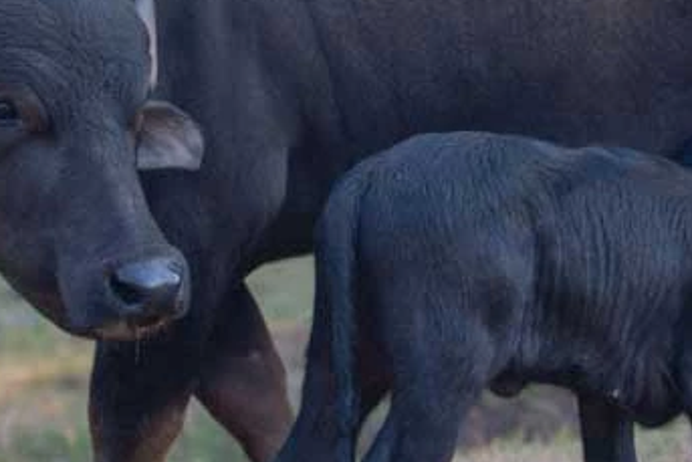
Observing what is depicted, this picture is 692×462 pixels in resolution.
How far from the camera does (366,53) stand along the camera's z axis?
1291 centimetres

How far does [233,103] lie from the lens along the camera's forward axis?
41.3 ft

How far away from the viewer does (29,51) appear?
11.5 m

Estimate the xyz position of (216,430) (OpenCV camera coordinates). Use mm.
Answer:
(-635, 982, 24672)

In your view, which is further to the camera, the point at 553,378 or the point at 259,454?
the point at 259,454

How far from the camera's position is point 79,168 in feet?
37.5

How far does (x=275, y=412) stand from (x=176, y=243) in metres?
1.23

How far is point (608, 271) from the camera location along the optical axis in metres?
11.3

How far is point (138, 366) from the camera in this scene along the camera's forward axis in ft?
41.8

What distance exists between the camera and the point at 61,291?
11.4 meters

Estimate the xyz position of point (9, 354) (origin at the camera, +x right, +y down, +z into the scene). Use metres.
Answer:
(-1.82, 0.66, 27.13)

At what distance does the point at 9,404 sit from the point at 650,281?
13556 mm

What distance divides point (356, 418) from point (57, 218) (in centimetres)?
90

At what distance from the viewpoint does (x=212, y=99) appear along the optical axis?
1254 cm

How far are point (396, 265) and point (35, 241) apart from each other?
1.11 m

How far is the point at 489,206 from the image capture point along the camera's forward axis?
10952 mm

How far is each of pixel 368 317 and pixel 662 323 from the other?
0.76 meters

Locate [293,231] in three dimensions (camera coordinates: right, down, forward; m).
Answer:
(-0.14, 0.00, 13.06)

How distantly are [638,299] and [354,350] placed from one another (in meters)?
0.79

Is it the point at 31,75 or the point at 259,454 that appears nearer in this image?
the point at 31,75
